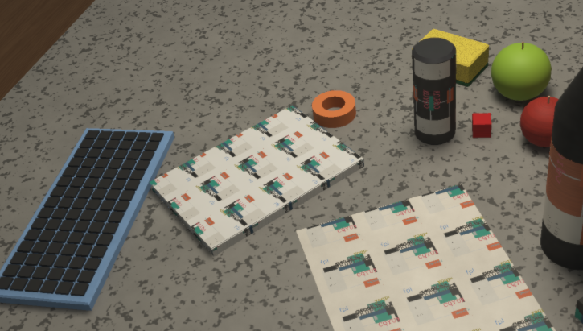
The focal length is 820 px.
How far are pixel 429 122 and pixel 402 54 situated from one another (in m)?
0.218

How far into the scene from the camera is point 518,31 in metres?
1.221

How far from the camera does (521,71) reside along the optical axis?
41.29 inches

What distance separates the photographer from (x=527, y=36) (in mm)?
1207

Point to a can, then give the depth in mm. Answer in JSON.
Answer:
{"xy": [434, 90], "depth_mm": 990}

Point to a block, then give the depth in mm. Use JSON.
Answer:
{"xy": [482, 125], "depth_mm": 1037}

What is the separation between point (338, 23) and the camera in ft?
4.260

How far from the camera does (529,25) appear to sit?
122.8 cm

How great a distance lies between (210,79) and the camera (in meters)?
1.228

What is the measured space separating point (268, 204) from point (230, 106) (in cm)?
23.0

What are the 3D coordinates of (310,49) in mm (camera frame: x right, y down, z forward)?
(30, -177, 1254)

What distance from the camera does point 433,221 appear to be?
0.953 m

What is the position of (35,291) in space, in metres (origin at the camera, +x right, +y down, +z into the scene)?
(-0.289, 0.142, 0.929)

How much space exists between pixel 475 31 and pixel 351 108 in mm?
268

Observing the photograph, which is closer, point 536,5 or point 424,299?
point 424,299

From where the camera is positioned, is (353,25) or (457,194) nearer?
(457,194)

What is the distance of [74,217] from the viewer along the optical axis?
101.3 centimetres

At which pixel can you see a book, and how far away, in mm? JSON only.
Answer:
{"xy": [255, 178], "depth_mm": 1029}

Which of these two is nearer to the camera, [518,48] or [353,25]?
[518,48]

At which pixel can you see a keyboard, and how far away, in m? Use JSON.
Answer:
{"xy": [82, 221], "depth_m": 1.006}

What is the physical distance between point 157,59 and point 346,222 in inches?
18.98
